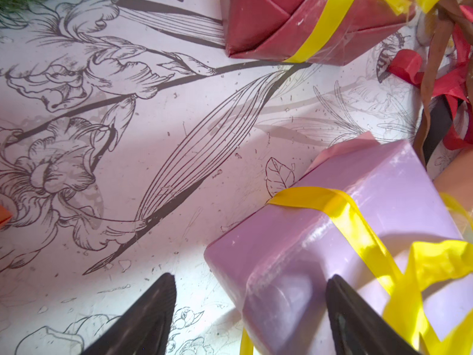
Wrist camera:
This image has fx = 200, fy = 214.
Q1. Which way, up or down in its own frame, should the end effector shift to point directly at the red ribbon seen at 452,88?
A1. Go up.

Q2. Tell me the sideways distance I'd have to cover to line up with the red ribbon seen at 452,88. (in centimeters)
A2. Just about 25cm to the right.

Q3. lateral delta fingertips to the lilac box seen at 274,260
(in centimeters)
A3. About 1cm to the right, I think.

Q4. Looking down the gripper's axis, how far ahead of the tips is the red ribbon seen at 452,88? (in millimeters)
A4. 203mm or so.

